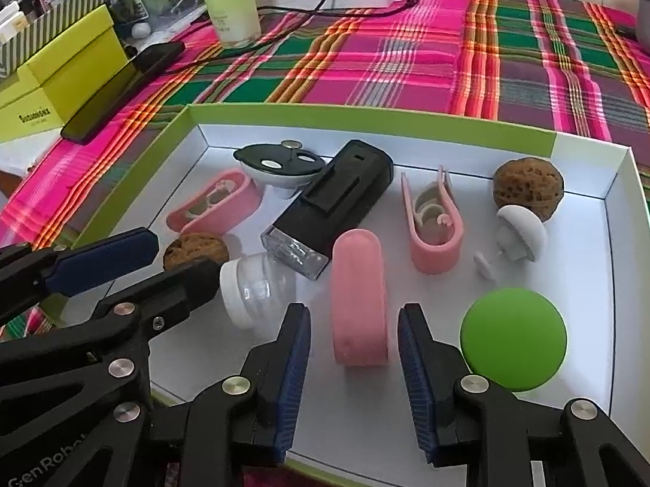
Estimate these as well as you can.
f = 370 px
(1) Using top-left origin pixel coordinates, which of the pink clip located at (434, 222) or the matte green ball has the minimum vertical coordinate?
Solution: the pink clip
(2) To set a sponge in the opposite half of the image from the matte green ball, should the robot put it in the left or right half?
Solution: left
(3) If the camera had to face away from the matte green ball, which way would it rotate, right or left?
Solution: left
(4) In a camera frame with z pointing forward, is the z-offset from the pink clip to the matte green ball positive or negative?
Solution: negative
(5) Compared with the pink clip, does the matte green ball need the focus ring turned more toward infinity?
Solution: no
